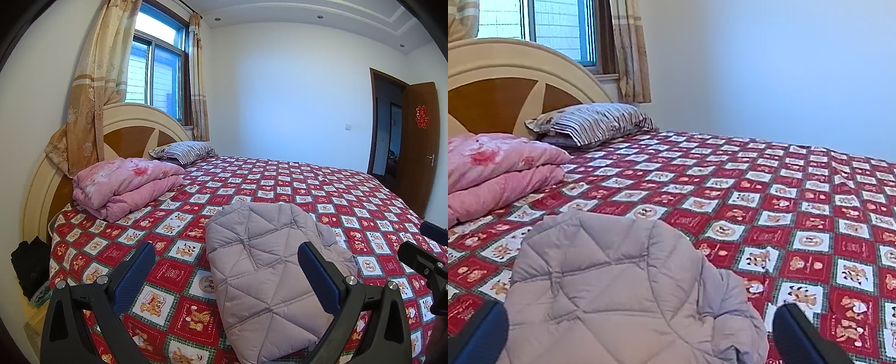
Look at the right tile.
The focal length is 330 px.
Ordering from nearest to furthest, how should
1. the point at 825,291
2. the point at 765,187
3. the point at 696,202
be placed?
1. the point at 825,291
2. the point at 696,202
3. the point at 765,187

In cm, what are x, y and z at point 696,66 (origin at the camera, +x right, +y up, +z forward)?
(18.6, 84.9, 232.9)

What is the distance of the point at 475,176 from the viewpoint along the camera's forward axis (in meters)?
0.753

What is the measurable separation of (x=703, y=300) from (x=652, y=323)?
7.1 centimetres

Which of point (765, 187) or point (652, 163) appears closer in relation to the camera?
point (765, 187)

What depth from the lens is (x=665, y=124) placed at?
253.0 cm

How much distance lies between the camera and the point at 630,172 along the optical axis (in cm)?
106.8

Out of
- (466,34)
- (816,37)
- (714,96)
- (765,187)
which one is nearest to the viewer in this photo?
(765,187)

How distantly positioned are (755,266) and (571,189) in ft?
1.886

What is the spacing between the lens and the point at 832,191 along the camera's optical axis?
0.904 metres

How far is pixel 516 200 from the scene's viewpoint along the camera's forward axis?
85.7 centimetres

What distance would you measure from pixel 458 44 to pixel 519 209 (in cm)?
80.6

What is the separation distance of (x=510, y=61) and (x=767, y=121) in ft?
5.568

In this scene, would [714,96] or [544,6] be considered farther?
[714,96]

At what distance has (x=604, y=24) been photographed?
6.444ft

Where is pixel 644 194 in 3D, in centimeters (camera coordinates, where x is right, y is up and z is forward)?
(-7.3, -3.1, 87.7)

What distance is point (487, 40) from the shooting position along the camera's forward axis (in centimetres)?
114.6

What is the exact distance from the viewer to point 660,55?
238.6 cm

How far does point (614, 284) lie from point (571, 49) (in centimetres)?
184.4

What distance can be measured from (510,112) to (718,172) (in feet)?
3.135

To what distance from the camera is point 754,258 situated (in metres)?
0.587

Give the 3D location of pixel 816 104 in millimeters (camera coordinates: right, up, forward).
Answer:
(994, 542, 2092)

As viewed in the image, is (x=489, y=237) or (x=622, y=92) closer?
(x=489, y=237)
